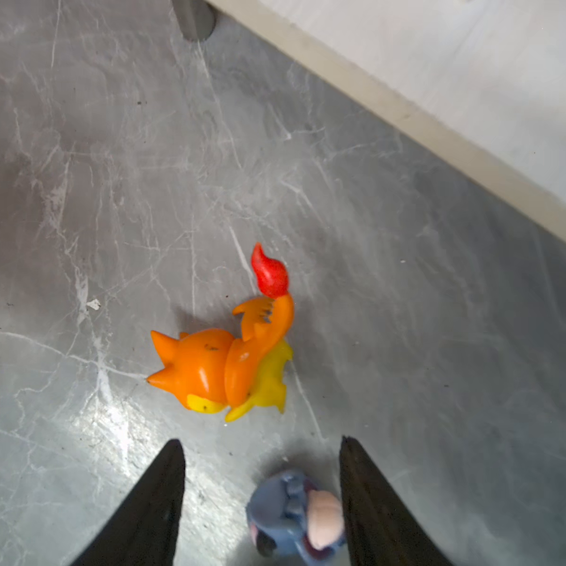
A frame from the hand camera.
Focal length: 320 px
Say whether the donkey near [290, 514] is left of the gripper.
no
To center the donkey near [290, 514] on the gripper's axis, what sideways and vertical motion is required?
1.4cm right, 6.4cm down
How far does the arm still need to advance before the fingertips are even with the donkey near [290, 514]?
about 1.9cm
